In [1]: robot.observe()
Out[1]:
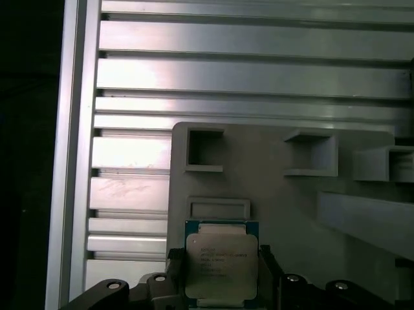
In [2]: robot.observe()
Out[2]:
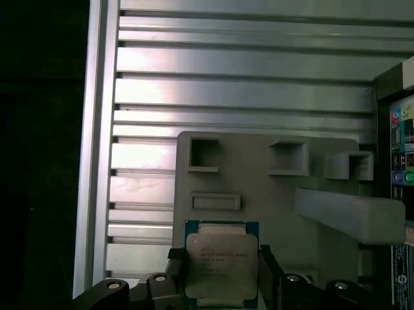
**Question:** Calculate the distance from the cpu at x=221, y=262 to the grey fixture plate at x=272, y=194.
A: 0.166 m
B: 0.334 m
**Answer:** A: 0.166 m

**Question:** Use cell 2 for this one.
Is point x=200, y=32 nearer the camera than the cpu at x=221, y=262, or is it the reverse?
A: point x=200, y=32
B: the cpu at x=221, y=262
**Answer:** B: the cpu at x=221, y=262

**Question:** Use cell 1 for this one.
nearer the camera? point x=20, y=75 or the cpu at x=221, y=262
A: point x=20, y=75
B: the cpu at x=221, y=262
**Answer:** B: the cpu at x=221, y=262

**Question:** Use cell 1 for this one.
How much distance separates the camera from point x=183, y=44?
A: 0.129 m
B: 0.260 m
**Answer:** B: 0.260 m

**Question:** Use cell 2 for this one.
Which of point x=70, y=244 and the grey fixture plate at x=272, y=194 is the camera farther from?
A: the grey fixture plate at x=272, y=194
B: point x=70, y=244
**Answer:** B: point x=70, y=244

